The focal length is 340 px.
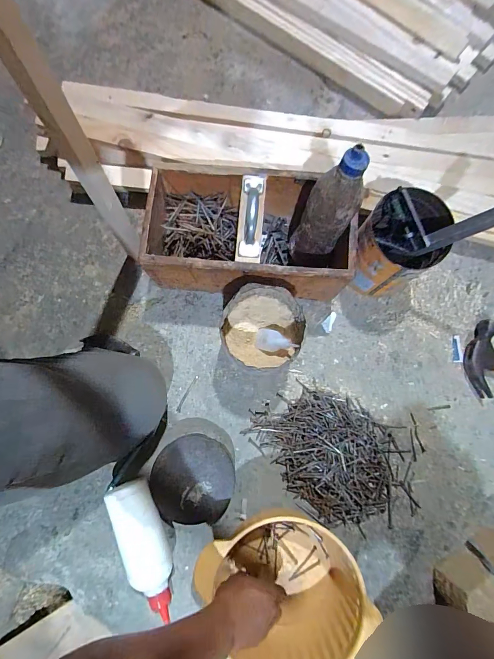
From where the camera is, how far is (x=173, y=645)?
335mm

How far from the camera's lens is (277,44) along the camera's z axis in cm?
78.1

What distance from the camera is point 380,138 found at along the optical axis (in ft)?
2.246

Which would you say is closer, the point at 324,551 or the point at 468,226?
the point at 468,226

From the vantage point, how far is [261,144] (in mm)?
641

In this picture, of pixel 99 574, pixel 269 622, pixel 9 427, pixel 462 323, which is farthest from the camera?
pixel 462 323

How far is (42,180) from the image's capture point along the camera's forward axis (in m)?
0.702

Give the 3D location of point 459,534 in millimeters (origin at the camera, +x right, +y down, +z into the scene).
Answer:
(360, 347, 585)

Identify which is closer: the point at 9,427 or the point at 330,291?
the point at 9,427

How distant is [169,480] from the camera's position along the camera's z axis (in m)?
0.539

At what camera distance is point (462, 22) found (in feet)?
2.531

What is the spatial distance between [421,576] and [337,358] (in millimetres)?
385

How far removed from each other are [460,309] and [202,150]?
0.569 meters

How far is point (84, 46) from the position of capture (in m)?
0.772

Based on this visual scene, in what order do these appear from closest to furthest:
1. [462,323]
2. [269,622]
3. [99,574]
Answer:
[269,622] < [99,574] < [462,323]

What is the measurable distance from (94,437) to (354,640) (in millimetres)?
449

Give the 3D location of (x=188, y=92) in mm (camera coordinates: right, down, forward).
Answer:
(-129, -514, 752)

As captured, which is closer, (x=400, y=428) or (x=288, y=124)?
(x=400, y=428)

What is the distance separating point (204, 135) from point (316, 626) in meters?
0.840

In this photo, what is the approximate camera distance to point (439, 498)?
0.595 meters

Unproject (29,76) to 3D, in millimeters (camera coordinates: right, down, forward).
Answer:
(-174, -201, 271)

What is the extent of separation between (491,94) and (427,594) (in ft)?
3.232

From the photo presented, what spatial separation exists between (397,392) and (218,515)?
37.5 centimetres
